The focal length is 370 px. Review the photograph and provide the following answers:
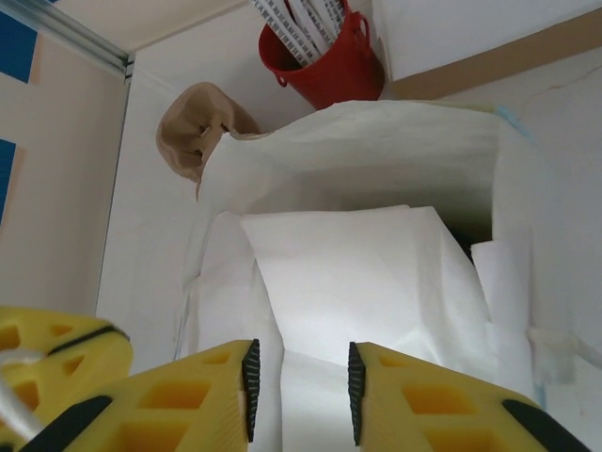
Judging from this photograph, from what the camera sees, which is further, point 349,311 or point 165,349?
point 165,349

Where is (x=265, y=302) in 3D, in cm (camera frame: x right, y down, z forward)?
(-1.9, 4.5, 21.5)

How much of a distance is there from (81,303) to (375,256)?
0.694 meters

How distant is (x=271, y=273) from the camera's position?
20.2 cm

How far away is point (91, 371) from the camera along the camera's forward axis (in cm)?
10.3

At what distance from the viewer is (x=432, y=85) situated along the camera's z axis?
36.6cm

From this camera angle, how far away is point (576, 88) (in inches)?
12.84

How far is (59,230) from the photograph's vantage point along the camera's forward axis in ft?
2.165

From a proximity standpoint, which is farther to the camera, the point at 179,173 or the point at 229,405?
the point at 179,173

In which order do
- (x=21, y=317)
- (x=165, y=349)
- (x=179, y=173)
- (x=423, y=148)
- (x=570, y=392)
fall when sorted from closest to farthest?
(x=21, y=317), (x=423, y=148), (x=570, y=392), (x=179, y=173), (x=165, y=349)

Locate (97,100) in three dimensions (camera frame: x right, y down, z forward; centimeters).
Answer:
(-40.4, -25.1, 73.3)

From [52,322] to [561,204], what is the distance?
368 mm

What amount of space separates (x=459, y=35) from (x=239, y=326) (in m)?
0.327

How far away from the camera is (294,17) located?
364 mm

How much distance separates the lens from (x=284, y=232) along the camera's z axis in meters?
0.187

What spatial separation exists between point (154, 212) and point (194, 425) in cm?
57.6

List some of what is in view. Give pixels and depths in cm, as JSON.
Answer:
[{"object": "white folded sheet", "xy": [367, 264], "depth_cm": 17.4}]

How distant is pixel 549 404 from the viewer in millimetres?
295
